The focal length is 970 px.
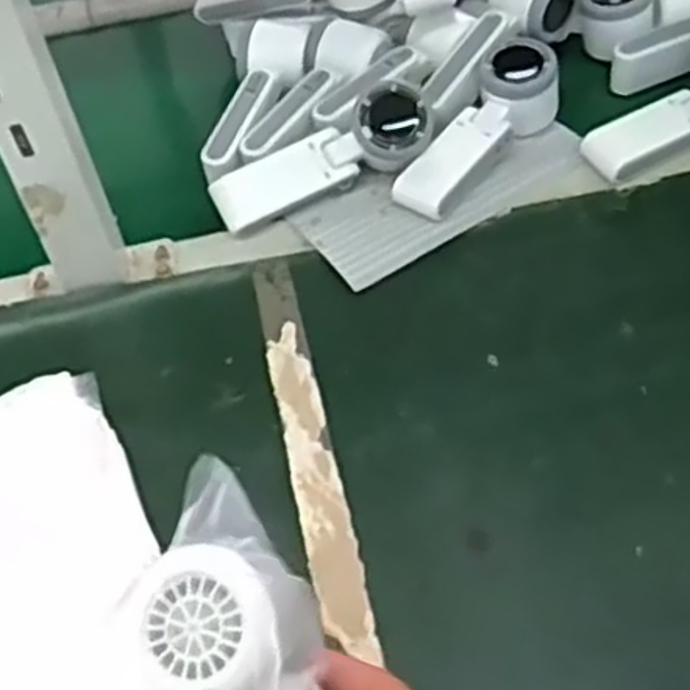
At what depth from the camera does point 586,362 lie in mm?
598

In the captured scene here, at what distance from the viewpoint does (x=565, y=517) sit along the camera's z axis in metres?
0.540

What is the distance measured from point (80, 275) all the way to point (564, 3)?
16.48 inches

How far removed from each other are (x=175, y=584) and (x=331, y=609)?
171 mm

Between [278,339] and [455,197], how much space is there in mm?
163

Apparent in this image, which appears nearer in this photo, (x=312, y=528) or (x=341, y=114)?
(x=312, y=528)

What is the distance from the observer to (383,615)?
51.6 centimetres

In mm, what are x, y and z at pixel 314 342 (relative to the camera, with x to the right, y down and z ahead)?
(-19, -2, 620)

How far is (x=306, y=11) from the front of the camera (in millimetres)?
750

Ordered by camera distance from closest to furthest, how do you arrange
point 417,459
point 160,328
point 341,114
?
1. point 417,459
2. point 160,328
3. point 341,114

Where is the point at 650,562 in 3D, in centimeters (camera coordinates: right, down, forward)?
(16.2, 11.5, 52.1)

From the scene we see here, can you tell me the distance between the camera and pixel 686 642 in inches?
19.57

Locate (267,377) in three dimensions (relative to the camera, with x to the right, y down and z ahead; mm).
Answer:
(-48, 19, 607)

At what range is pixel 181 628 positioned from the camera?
365 mm

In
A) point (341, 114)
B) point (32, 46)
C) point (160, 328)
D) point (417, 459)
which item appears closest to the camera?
point (32, 46)

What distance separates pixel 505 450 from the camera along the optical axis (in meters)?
0.570

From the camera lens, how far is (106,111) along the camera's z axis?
107.0cm

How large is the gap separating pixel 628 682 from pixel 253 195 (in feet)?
1.266

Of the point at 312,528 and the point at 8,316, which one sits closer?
the point at 312,528

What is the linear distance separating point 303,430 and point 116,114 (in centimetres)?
62.5

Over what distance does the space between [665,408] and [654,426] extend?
15 mm

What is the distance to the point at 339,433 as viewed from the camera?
584 mm

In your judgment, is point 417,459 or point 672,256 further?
point 672,256
